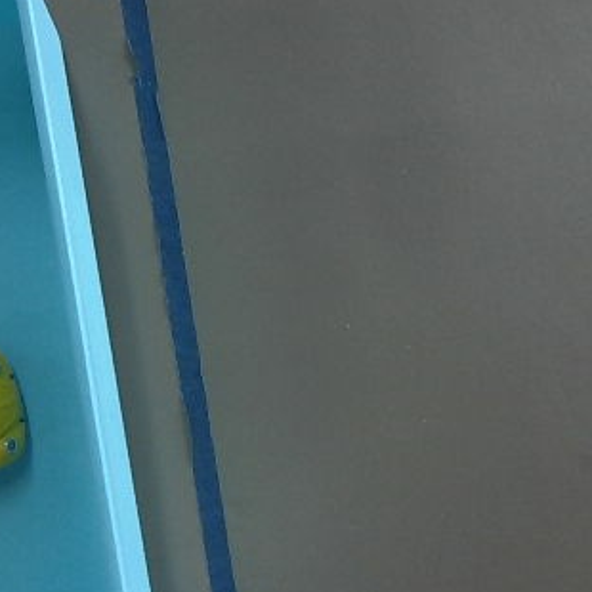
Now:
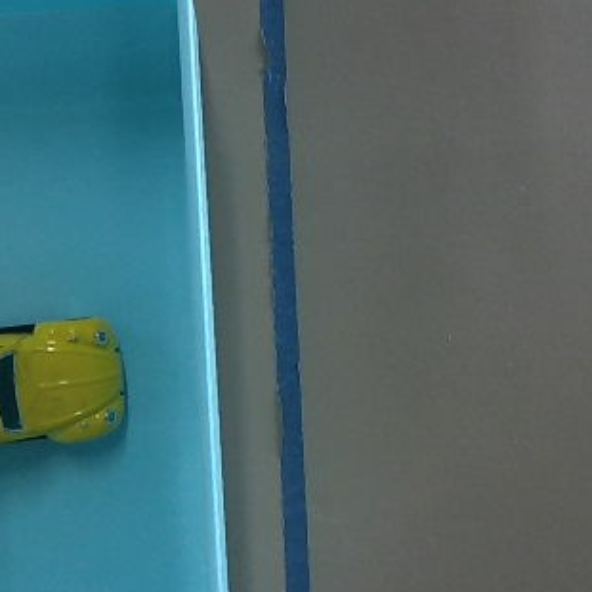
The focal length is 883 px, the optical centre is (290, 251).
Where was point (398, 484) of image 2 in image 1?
[311, 477]
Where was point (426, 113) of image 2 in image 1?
[301, 107]
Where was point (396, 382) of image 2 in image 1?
[299, 377]
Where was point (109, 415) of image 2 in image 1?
[9, 443]
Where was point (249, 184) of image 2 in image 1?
[130, 194]
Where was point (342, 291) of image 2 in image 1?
[236, 292]
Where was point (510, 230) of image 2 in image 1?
[395, 214]
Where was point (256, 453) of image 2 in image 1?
[167, 464]
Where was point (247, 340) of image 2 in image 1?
[145, 352]
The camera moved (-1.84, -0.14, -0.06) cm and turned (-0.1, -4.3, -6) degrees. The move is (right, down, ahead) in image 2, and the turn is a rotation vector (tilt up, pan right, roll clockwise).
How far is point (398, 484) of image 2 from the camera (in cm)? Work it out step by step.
In image 1: (311, 477)
Lens distortion: small
Without the rotation = (311, 477) rotated by (0.1, 4.3, 6) degrees = (354, 481)
Parallax in x = 354 - 398 = -44 px
Pixels from centre = 354 - 290 = 64 px
Depth = (focal length * move right - pixels from centre * move ahead) / parallax = (883 * (-1.84) - 64 * (-0.06)) / (-44) = (-1624.72 - (-3.84)) / (-44) = -1620.88 / (-44) = 36.8 cm
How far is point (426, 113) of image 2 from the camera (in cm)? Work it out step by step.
In image 1: (301, 107)
Lens distortion: small
Without the rotation = (301, 107) rotated by (0.1, 4.3, 6) degrees = (383, 110)
Parallax in x = 383 - 426 = -43 px
Pixels from centre = 383 - 290 = 93 px
Depth = (focal length * move right - pixels from centre * move ahead) / parallax = (883 * (-1.84) - 93 * (-0.06)) / (-43) = (-1624.72 - (-5.58)) / (-43) = -1619.14 / (-43) = 37.7 cm
